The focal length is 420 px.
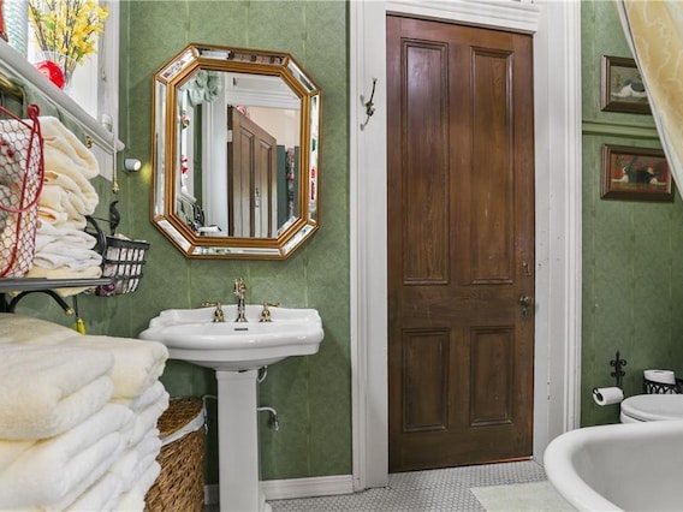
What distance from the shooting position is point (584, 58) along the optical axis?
7.34 feet

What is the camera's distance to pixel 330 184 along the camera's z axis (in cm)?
199

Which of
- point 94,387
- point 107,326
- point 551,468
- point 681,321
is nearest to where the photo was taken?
point 94,387

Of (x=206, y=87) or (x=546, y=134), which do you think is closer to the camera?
(x=206, y=87)

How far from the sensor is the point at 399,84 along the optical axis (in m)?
2.15

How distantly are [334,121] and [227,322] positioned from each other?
1049 millimetres

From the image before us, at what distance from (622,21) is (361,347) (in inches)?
59.8

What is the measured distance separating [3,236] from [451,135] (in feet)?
6.61

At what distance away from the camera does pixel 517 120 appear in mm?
2288

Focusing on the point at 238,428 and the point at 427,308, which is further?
the point at 427,308

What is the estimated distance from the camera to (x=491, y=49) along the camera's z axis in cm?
226

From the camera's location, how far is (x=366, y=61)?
2.01 m

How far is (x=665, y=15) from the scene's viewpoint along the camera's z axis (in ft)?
3.01

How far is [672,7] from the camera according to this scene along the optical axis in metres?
0.90

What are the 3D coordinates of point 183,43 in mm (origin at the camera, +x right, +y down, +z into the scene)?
(-702, -944, 1868)

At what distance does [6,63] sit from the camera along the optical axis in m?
0.90

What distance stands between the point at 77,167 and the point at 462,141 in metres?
1.86

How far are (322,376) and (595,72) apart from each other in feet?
7.08

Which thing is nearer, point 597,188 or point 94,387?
point 94,387

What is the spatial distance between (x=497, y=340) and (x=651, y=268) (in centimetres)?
96

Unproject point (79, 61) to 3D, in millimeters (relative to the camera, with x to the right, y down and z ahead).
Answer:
(-832, -618, 1340)

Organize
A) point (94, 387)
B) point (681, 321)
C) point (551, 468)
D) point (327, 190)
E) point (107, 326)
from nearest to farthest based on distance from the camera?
point (94, 387) < point (551, 468) < point (107, 326) < point (327, 190) < point (681, 321)

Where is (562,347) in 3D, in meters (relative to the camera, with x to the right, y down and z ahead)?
(1.17, 0.49, 2.20)
